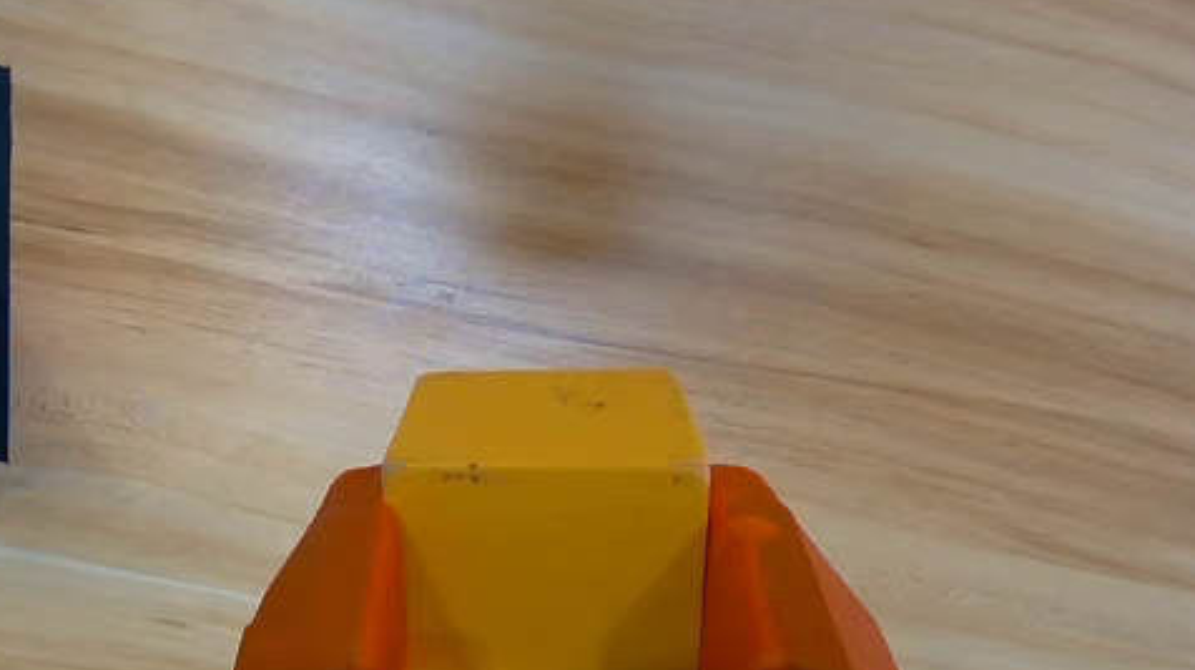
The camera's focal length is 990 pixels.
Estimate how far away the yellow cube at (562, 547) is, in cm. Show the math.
Real size ≈ 3.9 cm
Opposite edges: (405, 547), (704, 547)
Size in the image = 704 - 405 = 299 px
Depth = focal length · real size / size in the image = 990 · 3.9 / 299 = 12.9 cm
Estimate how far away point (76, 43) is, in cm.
21.4
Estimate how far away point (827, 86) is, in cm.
21.4
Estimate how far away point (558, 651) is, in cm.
13.4
